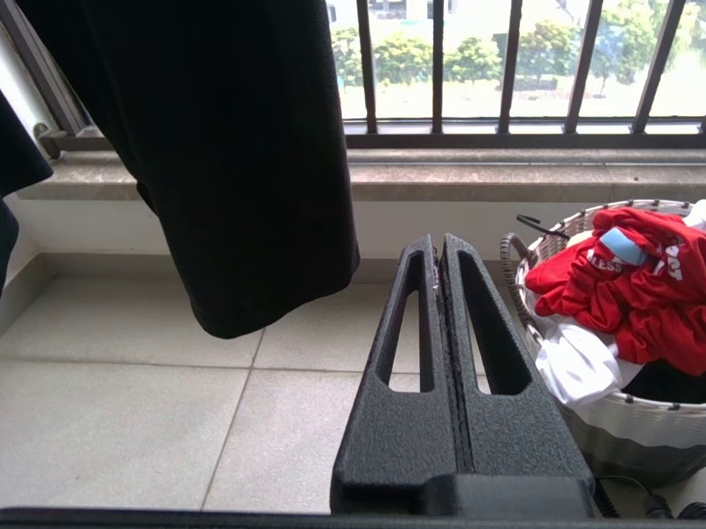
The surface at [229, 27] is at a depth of 27 cm.
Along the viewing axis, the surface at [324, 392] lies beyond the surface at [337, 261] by 53 cm.
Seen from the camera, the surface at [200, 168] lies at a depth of 30 cm.
